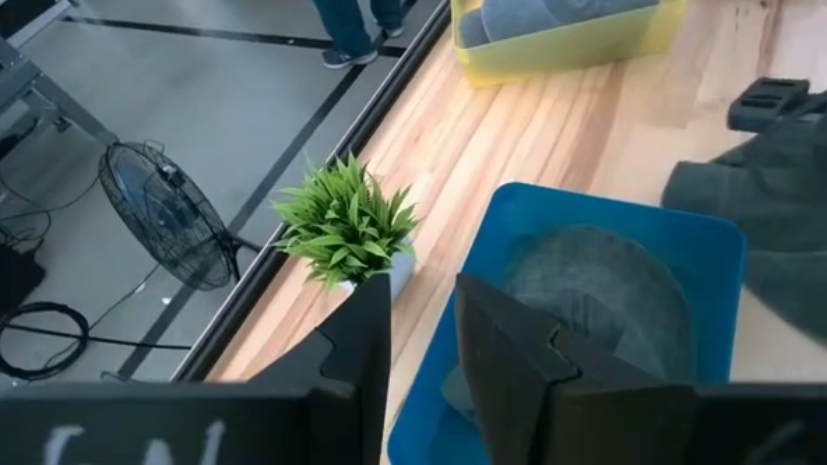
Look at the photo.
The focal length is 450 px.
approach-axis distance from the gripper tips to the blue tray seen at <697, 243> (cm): 22
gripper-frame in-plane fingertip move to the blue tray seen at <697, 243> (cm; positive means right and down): 23, 8
